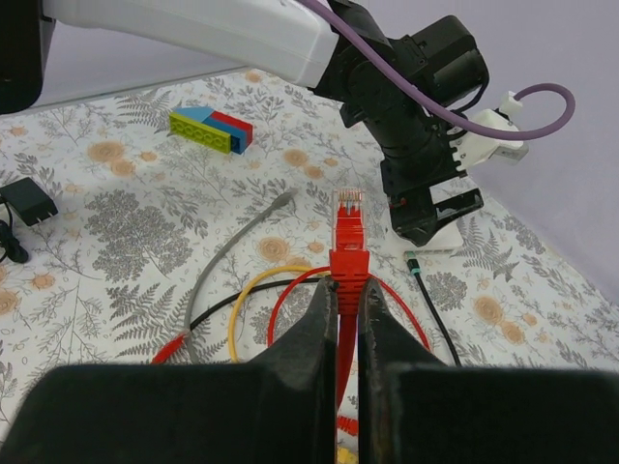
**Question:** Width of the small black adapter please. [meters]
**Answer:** 0.036 m

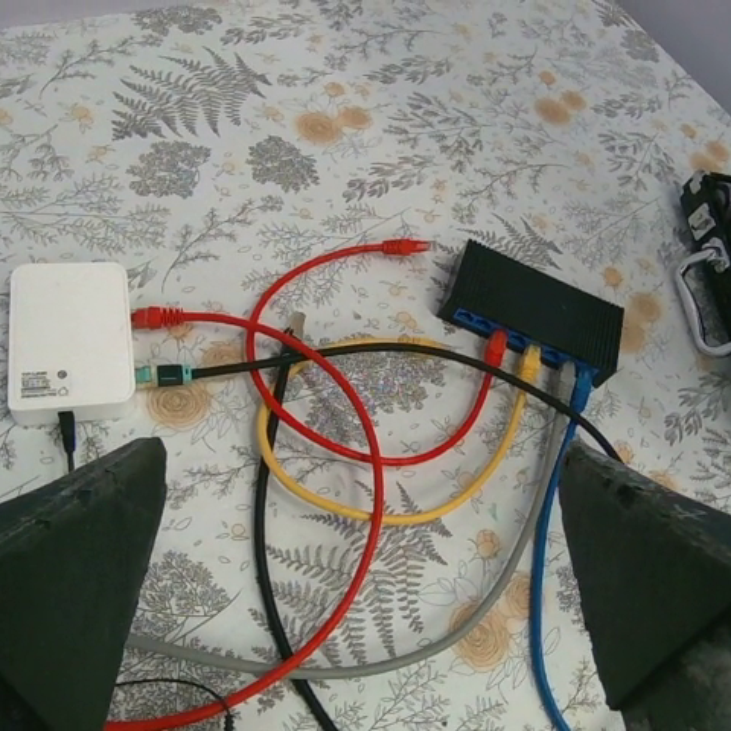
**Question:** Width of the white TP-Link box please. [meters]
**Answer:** 0.069 m

